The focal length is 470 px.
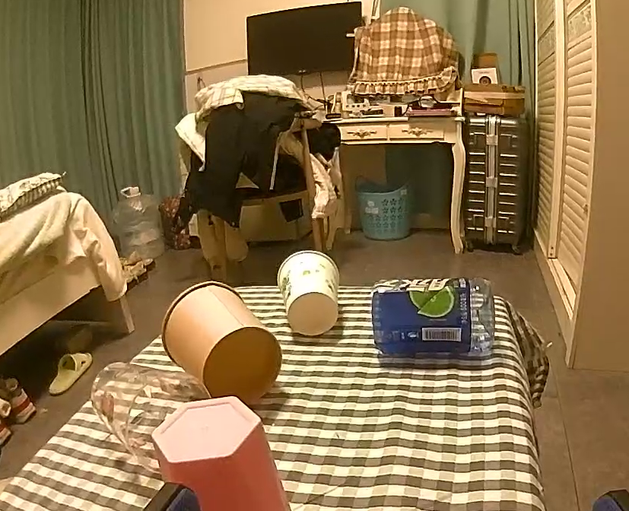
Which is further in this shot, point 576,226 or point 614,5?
point 576,226

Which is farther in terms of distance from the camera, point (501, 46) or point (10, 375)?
point (501, 46)

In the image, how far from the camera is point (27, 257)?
4.288 ft

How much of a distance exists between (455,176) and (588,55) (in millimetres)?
1054

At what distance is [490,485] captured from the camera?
251 millimetres

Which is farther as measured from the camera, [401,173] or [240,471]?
[401,173]

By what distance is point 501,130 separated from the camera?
85.05 inches

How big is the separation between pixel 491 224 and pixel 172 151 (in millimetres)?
2368

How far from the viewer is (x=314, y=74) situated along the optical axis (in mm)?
2800

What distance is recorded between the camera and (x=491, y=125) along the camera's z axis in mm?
2173

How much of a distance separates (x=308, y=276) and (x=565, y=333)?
1213 mm

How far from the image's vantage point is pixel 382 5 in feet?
8.436

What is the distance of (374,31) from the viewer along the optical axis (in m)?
2.554

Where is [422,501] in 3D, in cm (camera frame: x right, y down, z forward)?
(6.3, 14.7, 24.9)

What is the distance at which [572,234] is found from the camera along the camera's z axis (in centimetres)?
155.1

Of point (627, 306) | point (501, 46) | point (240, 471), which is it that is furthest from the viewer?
point (501, 46)

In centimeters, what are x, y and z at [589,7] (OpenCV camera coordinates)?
(85.3, -90.9, 124.1)

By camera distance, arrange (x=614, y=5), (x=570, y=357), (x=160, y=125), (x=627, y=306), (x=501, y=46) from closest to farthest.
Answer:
(x=614, y=5) → (x=627, y=306) → (x=570, y=357) → (x=501, y=46) → (x=160, y=125)

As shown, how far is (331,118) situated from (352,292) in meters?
1.996

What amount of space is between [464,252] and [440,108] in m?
0.778

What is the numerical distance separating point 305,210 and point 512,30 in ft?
5.239

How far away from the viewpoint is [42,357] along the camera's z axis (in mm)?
1726

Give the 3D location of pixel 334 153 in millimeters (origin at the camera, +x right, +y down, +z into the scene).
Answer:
(81, -480, 2184)
